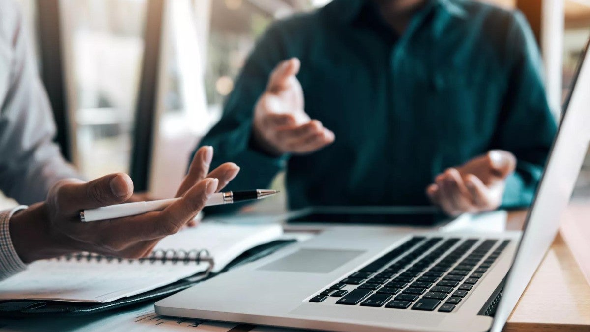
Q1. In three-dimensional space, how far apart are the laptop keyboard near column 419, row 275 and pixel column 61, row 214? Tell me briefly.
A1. Roughly 31.1 cm in a straight line.

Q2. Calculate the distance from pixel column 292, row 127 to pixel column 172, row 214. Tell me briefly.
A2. It comes to 32.2 cm.

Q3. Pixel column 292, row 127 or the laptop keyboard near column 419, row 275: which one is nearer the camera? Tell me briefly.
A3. The laptop keyboard near column 419, row 275 is the nearer one.

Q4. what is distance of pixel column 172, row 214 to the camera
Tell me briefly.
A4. I'd estimate 65.0 cm.

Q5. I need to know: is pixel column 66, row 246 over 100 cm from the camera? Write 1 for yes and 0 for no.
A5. 0

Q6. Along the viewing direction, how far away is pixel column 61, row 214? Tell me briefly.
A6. 66.7 cm or so.

